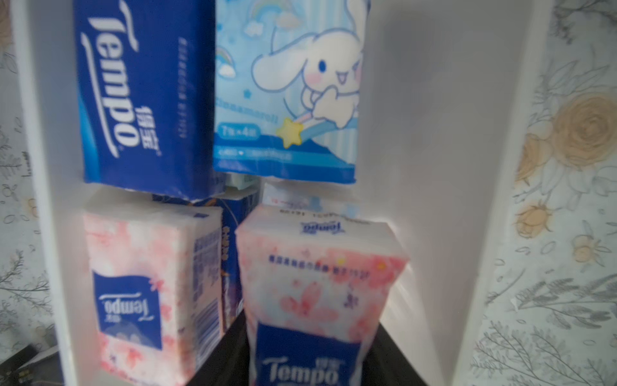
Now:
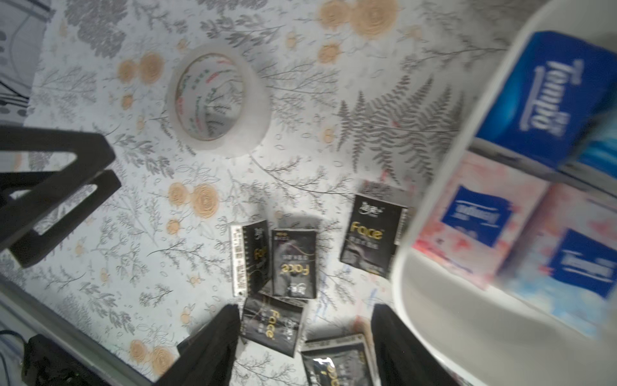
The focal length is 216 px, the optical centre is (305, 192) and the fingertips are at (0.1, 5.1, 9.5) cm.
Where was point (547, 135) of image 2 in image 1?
[146, 152]
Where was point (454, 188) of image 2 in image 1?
[91, 279]
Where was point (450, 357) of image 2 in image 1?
out of view
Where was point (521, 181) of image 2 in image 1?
[149, 239]
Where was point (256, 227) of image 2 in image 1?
out of view
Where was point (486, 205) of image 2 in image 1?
[128, 291]
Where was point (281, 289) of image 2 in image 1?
out of view
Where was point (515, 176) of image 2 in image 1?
[140, 234]
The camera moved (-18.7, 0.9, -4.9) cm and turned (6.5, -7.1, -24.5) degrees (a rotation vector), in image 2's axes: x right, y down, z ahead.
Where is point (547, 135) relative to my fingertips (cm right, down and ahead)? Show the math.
Same point in image 1: (146, 152)
Lens distortion: small
With the camera's turn undone = (146, 152) rotated by (-6.5, 7.1, 24.5) degrees = (209, 128)
Parallax in x = 209 − 547 = -338 px
Pixels from centre = 209 − 305 = -96 px
Depth = (focal length × move right − pixels from centre × move ahead) / parallax = (216 × (-18.7) − (-96) × (-4.9)) / (-338) = (-4039.2 − 470.4) / (-338) = -4509.6 / (-338) = 13.3 cm
Right of the camera ≈ 14.9 cm
Down from the camera ≈ -3.3 cm
From the fingertips = (right, down, depth) − fingertips = (14.9, -3.3, 13.3) − (0.1, 5.1, 9.5) = (14.8, -8.4, 3.8) cm
Between the fingers? no
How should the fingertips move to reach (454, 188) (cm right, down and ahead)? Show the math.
Same point in image 1: (91, 279)
Lens distortion: small
With the camera's turn undone = (91, 279) rotated by (-6.5, 7.1, 24.5) degrees = (114, 211)
Parallax in x = 114 − 454 = -340 px
Pixels from centre = 114 − 305 = -191 px
Depth = (focal length × move right − pixels from centre × move ahead) / parallax = (216 × (-18.7) − (-191) × (-4.9)) / (-340) = (-4039.2 − 935.9) / (-340) = -4975.1 / (-340) = 14.6 cm
Right of the camera = (x − centre x) × depth / focal length = (454 − 305) × 14.6 / 216 = 10.1 cm
Down from the camera = (y − centre y) × depth / focal length = (188 − 192) × 14.6 / 216 = -0.3 cm
From the fingertips = (right, down, depth) − fingertips = (10.1, -0.3, 14.6) − (0.1, 5.1, 9.5) = (10.0, -5.4, 5.1) cm
Between the fingers? no
